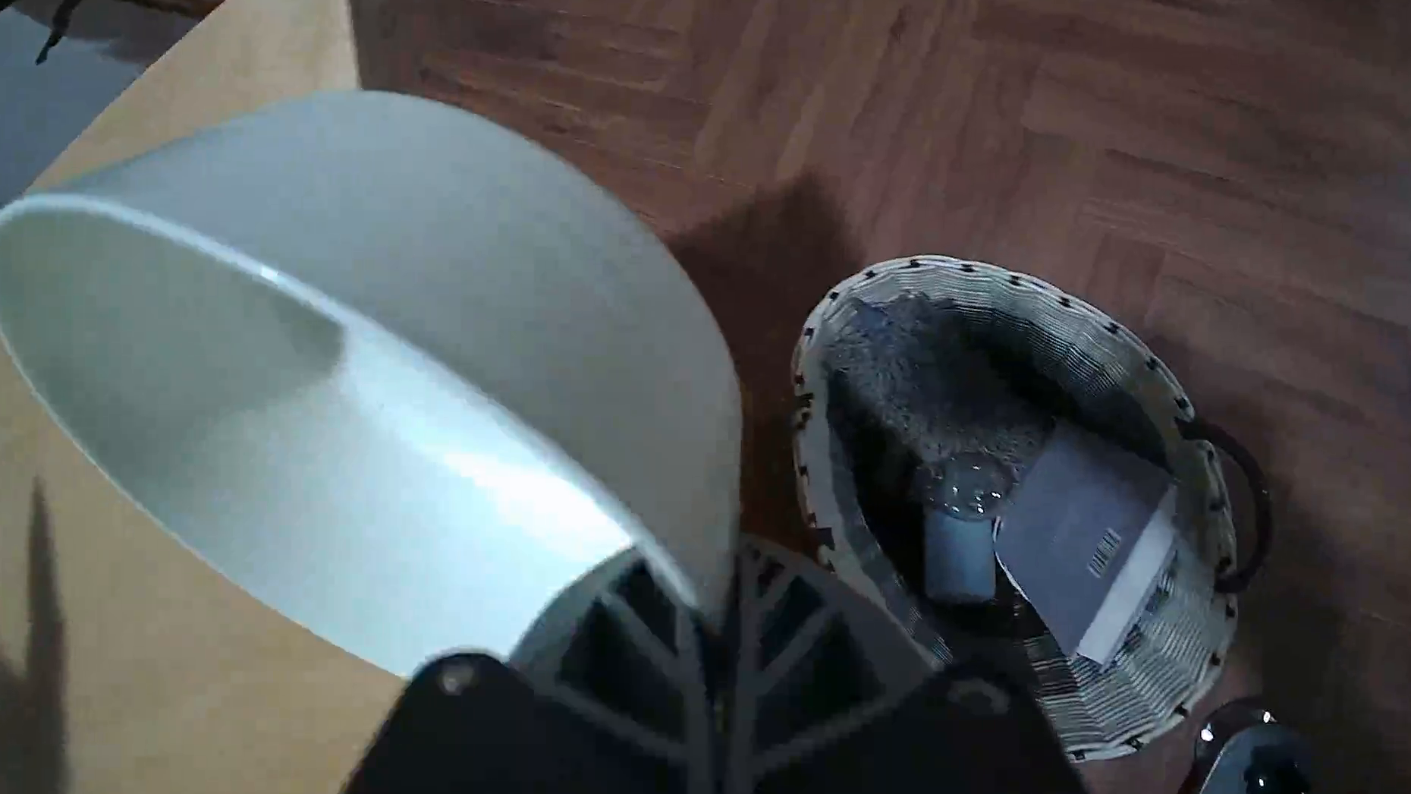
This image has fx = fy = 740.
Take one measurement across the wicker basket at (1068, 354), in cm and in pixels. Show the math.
True size ~ 39.9 cm
Edge pixels: (805, 326), (1230, 640)
Size in pixels = sqrt((1230 - 805)**2 + (640 - 326)**2) = 528 px
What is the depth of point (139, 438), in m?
0.136
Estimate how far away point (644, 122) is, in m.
1.121
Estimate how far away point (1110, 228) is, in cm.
86.7
